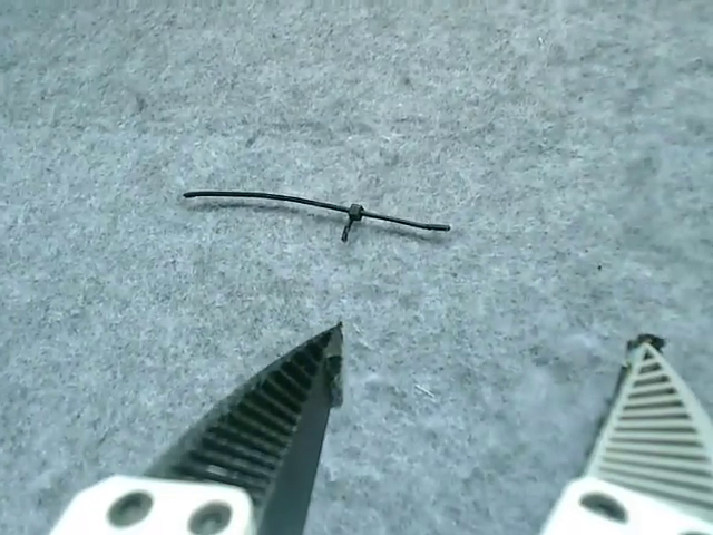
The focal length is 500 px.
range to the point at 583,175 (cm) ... 16.5
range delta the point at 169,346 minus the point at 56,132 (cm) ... -6.2
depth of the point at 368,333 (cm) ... 16.9
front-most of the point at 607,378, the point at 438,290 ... point at 607,378
